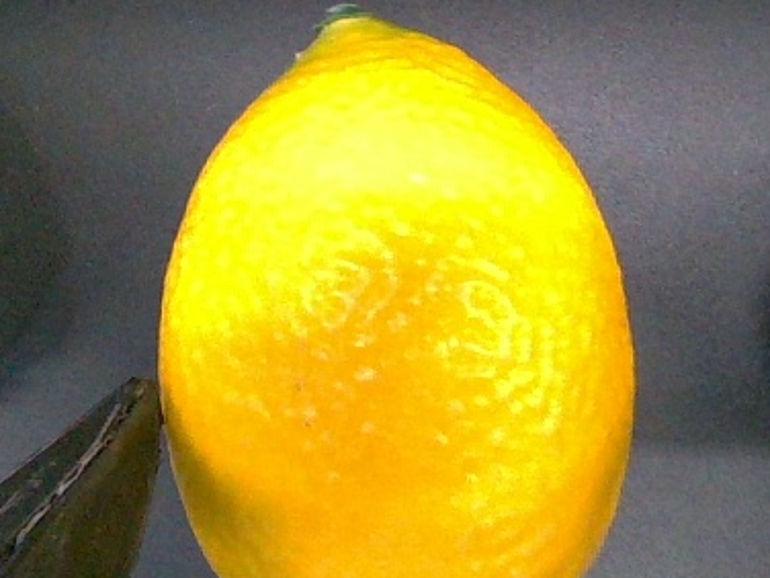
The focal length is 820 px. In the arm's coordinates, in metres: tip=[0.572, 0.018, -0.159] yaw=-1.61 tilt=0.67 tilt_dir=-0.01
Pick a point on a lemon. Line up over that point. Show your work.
Lemon: pixel (398, 359)
Where the gripper would land: (482, 410)
Offset right in the image ≈ -0.009 m
Offset up in the image ≈ 0.007 m
Image right, in the arm's axes = (cos(yaw), sin(yaw)) = (cos(-1.61), sin(-1.61)) = (-0.039, -0.999)
Image up, in the arm's axes = (-sin(yaw), cos(yaw)) = (0.999, -0.039)
Move = offset right · image right + offset up · image up = -0.009 · (-0.039, -0.999) + 0.007 · (0.999, -0.039) = (0.007, 0.009) m
Target = tip + move = (0.572, 0.018) + (0.007, 0.009) = (0.579, 0.027) m
Distance to move = √(0.007² + 0.009²) = 0.011 m
Lined up to begin with (within 0.02 m)? 0.011 < 0.02, so yes
